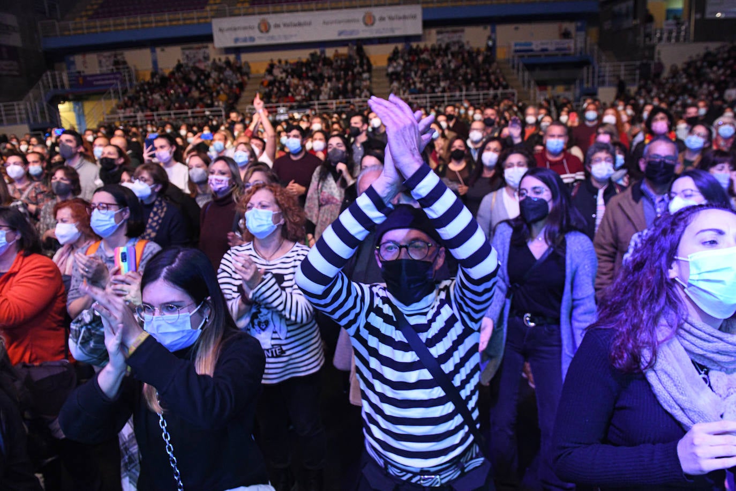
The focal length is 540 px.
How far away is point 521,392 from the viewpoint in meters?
4.02

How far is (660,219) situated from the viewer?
1.71 metres

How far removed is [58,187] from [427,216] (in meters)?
4.15

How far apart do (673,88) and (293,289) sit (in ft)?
70.1

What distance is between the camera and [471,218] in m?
1.63

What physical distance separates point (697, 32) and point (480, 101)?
10712 millimetres

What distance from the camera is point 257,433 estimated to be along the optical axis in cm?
362

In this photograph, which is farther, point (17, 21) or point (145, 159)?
point (17, 21)

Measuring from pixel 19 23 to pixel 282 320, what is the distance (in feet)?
97.9

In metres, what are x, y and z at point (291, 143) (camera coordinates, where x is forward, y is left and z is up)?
(5.90, 0.84, 1.12)

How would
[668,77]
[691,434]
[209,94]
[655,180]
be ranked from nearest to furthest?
[691,434] → [655,180] → [668,77] → [209,94]

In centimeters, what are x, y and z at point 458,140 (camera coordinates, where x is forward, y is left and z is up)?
(579, -98, 114)

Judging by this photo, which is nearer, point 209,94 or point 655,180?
point 655,180

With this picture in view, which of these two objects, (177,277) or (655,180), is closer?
(177,277)

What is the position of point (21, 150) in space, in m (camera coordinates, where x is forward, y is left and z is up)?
(12.27, 7.95, 2.17)

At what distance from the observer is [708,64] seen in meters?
20.6

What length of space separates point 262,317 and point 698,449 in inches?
80.1

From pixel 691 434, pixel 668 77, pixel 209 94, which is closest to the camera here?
pixel 691 434

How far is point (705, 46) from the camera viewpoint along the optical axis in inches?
915

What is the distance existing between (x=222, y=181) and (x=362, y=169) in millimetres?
1120

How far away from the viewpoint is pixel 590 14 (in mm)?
27406

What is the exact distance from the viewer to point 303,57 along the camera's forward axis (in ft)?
92.7

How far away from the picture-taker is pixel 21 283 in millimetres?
2771
